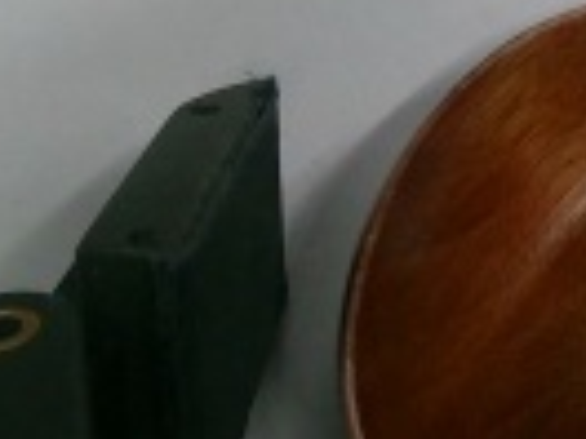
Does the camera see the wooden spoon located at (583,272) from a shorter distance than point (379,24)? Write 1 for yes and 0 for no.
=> 1
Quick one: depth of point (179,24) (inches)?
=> ~4.8 inches
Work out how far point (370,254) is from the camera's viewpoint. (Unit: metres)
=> ~0.093 metres
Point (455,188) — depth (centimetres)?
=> ~9.3 centimetres
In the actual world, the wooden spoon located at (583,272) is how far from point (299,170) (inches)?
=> ~1.5 inches
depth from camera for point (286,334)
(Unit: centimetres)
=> ~10.1 centimetres
